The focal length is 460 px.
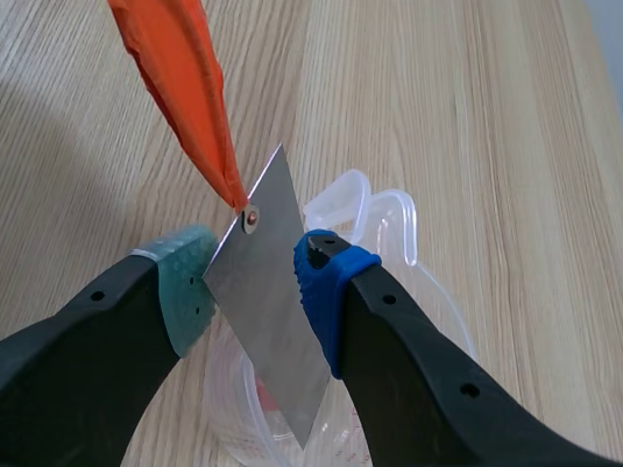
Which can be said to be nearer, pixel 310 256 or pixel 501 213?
pixel 310 256

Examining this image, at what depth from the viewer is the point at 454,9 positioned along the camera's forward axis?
44.4 centimetres

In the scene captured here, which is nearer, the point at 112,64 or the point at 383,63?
the point at 112,64

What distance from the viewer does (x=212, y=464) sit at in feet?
0.654

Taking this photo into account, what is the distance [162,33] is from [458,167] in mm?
322

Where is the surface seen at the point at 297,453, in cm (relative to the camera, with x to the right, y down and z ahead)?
(-0.7, 10.5, 21.7)

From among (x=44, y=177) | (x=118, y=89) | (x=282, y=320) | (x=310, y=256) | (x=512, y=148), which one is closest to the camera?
(x=310, y=256)

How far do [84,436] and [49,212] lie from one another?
0.528 ft

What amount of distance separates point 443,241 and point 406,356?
258 millimetres

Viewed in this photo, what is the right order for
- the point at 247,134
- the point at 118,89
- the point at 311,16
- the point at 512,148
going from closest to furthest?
1. the point at 118,89
2. the point at 247,134
3. the point at 311,16
4. the point at 512,148

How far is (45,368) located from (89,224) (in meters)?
0.163

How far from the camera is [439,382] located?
0.215 ft

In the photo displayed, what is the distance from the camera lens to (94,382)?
78mm

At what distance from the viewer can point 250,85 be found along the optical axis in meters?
0.289

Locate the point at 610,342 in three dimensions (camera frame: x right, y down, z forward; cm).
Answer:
(23.8, 8.7, 36.4)

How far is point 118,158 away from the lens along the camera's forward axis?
0.231 metres

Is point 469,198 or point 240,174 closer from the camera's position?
point 240,174

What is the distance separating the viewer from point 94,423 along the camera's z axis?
78mm

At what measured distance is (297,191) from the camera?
0.905ft

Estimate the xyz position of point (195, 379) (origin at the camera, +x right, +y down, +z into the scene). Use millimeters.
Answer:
(-54, 67, 209)

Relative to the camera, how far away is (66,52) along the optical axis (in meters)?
0.239

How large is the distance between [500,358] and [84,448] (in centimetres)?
28.4

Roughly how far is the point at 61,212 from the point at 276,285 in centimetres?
13.6
